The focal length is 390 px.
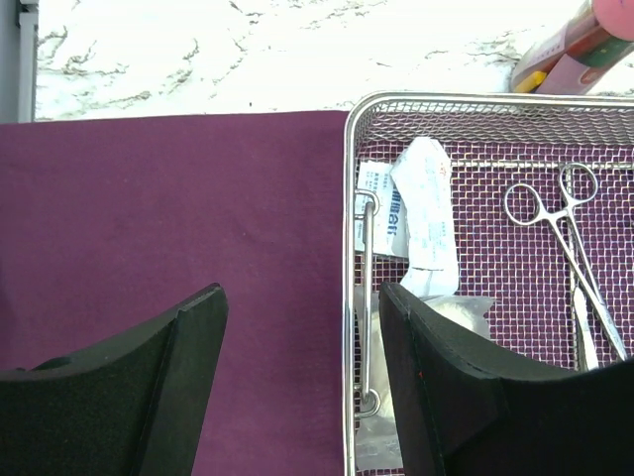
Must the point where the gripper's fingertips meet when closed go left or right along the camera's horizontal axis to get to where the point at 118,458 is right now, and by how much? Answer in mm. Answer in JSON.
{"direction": "left", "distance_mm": 30}

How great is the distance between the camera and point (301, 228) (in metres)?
0.280

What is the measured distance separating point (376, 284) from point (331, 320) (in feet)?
0.135

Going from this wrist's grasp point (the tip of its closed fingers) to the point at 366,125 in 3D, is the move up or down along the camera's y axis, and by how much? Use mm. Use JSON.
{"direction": "up", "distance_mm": 94}

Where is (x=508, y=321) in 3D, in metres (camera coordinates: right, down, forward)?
(0.133, 0.056, 0.273)

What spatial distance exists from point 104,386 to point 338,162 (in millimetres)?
241

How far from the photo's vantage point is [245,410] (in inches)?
10.54

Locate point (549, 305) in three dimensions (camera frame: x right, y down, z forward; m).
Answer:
(0.162, 0.044, 0.273)

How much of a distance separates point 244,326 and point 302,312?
42 mm

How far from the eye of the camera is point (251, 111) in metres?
0.291

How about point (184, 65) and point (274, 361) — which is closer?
point (274, 361)

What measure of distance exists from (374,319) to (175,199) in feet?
0.542

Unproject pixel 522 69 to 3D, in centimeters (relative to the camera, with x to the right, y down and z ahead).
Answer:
(14.3, -12.2, 27.2)

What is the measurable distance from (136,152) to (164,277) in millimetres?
95

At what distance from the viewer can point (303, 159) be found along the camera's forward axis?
0.285 metres

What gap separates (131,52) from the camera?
295 mm

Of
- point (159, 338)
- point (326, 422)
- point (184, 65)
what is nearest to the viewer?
point (159, 338)

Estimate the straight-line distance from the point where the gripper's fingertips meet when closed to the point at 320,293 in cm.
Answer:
12.8

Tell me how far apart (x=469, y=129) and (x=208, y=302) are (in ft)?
0.727

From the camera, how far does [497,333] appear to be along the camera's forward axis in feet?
0.886

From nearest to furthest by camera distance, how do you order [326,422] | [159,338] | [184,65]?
1. [159,338]
2. [326,422]
3. [184,65]

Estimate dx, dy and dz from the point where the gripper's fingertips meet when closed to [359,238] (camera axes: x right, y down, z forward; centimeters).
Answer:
(3.4, -2.2, 12.4)

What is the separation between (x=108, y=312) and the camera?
0.900ft

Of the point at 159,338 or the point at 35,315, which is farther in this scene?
the point at 35,315

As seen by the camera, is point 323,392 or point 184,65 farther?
point 184,65

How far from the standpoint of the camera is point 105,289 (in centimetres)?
27.6

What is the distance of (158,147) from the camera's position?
28.6 centimetres
